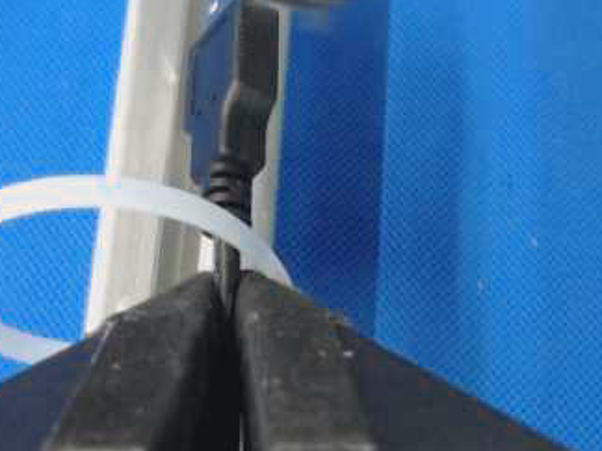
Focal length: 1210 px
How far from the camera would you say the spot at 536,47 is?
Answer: roughly 0.267 m
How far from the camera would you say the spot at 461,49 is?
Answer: roughly 0.264 m
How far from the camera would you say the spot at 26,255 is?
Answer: roughly 0.233 m
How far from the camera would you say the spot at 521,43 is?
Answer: roughly 0.267 m
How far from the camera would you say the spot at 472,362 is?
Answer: roughly 0.234 m
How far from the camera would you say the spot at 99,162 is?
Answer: roughly 0.243 m
